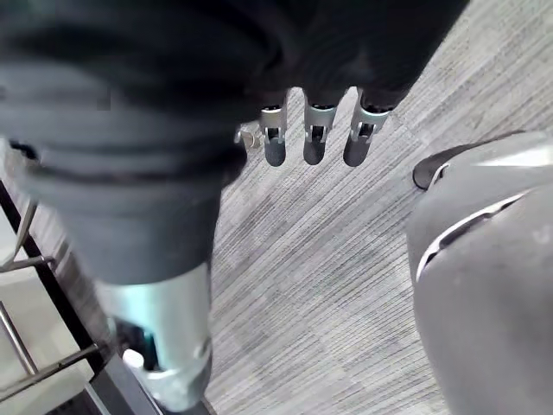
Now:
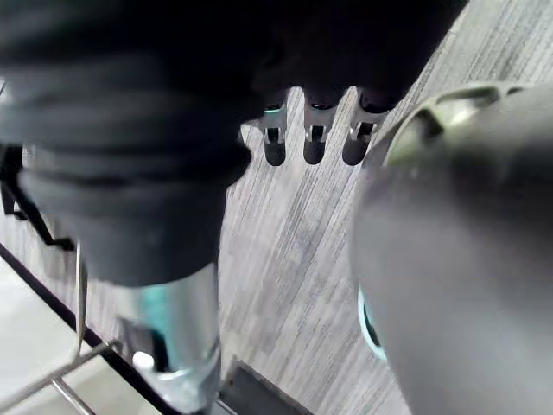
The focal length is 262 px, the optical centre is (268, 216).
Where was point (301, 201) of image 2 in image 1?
[259, 214]
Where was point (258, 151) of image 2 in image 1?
hidden
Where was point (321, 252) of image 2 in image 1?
[260, 263]
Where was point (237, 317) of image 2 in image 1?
hidden
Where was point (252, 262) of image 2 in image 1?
hidden
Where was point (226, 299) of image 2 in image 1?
hidden
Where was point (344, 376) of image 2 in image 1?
[242, 366]
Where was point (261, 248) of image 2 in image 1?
hidden
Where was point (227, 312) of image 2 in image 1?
hidden
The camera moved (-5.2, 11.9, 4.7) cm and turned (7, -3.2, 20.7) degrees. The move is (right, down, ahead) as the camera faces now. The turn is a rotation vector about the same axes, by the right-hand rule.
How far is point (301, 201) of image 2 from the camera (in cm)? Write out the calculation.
Match in image 1: (259, 214)
Lens distortion: small
With the camera's turn undone = (259, 214) rotated by (-7, 3.2, -20.7) degrees = (279, 246)
Disparity in y = 246 − 201 = 45 px
Pixels from centre = 246 − 216 = 30 px
Depth = (focal length × move down − pixels from centre × move ahead) ÷ disparity = (262 × 11.9 − 30 × 4.7) ÷ 45 = (3117.8 − 141) ÷ 45 = 2976.8 ÷ 45 = 66.2 cm
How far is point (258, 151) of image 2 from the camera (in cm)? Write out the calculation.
Match in image 1: hidden, so can't triangulate
Depth by eye ≈ 67.9 cm
